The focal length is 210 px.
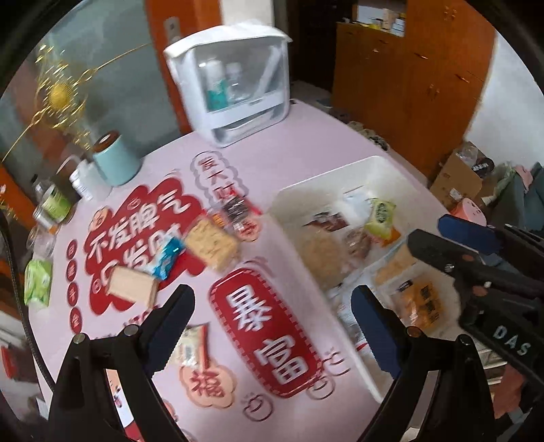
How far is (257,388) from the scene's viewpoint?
228 millimetres

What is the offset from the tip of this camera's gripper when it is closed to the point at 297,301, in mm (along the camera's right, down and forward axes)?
(40, 69, 165)

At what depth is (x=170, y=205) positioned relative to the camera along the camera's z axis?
40.9 cm

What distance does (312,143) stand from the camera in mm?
490

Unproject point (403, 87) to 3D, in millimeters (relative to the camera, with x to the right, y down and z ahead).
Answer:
(1050, -1130, 1105)

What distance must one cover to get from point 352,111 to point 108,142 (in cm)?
206.8

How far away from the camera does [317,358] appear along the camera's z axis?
0.247m

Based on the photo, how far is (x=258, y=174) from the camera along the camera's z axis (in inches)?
17.16

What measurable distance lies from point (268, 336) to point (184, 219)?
10.40 inches

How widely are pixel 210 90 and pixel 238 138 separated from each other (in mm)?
152

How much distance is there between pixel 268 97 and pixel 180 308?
509mm

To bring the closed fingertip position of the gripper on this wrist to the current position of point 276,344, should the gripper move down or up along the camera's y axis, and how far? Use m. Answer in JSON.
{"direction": "down", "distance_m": 0.125}

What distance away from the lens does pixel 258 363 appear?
24.8 centimetres

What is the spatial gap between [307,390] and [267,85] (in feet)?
2.030

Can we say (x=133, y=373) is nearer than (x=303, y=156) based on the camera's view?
Yes

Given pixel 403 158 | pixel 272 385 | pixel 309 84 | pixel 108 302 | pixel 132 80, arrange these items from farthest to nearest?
pixel 309 84
pixel 403 158
pixel 132 80
pixel 108 302
pixel 272 385

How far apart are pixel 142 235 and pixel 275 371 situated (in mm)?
350

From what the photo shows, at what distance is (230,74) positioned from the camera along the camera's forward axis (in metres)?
0.370

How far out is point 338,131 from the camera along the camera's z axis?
0.518 metres

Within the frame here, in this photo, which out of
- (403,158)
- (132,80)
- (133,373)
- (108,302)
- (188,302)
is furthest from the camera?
(403,158)

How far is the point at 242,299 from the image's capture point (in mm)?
301

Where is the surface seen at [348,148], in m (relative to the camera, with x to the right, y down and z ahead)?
(0.197, -0.208, 0.475)

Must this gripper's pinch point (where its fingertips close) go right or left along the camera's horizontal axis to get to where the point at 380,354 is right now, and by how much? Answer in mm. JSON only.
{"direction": "right", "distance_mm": 47}

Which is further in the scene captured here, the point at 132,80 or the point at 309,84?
the point at 309,84

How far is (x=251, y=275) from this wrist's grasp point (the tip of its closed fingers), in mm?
195

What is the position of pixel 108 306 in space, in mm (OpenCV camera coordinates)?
(-307, 145, 291)

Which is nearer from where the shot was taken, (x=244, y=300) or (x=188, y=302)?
(x=188, y=302)
